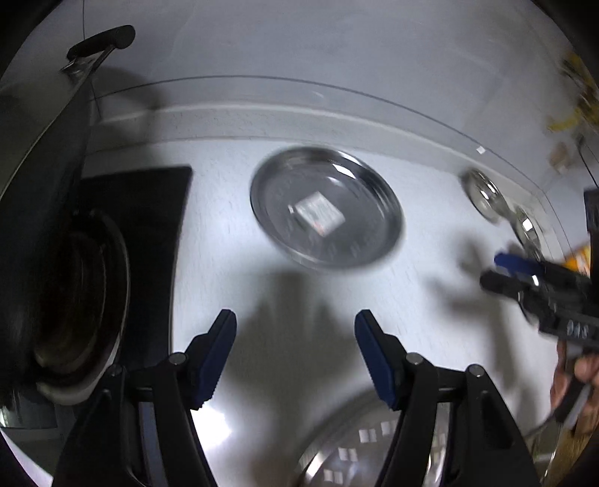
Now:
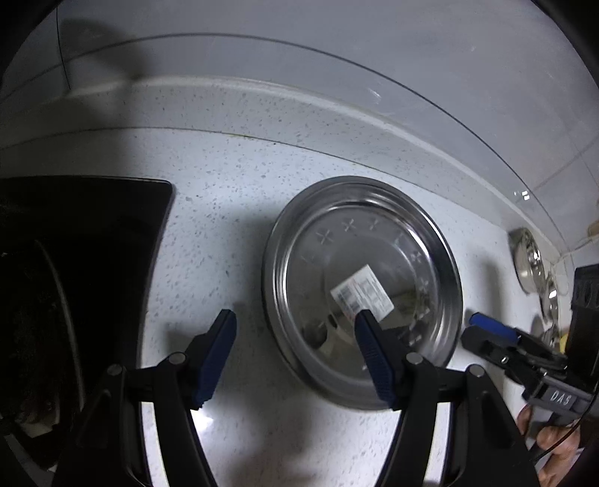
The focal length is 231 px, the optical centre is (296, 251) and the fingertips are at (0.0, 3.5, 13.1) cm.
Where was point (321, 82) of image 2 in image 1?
[272, 95]
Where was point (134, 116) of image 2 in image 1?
[155, 133]
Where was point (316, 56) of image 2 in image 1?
[267, 80]
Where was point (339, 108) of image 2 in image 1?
[287, 108]
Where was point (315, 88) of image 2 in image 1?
[270, 99]
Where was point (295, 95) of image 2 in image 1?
[258, 106]
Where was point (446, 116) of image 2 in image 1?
[359, 95]
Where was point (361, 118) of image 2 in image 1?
[302, 112]
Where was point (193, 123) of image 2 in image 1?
[197, 134]
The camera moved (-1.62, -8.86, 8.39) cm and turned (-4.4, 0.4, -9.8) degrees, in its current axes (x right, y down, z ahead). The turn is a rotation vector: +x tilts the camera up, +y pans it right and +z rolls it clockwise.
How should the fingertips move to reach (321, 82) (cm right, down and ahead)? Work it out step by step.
Match in image 1: (272, 95)
Lens distortion: too large to triangulate
Depth by eye ≈ 14.1 cm
Right of the camera ≈ 1.9 cm
Down from the camera ≈ -12.9 cm
Offset = (right, down, depth) − fingertips = (1.9, -12.9, 14.1) − (0.0, 3.5, 13.1) = (1.9, -16.4, 1.0) cm
Is that point where the fingertips would close? no
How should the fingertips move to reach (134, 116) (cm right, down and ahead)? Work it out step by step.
Match in image 1: (155, 133)
Lens distortion: too large to triangulate
Depth by eye ≈ 14.6 cm
Right of the camera ≈ -15.1 cm
Down from the camera ≈ -12.6 cm
Offset = (right, down, depth) − fingertips = (-15.1, -12.6, 14.6) − (0.0, 3.5, 13.1) = (-15.1, -16.1, 1.5) cm
Is that point where the fingertips would close? no
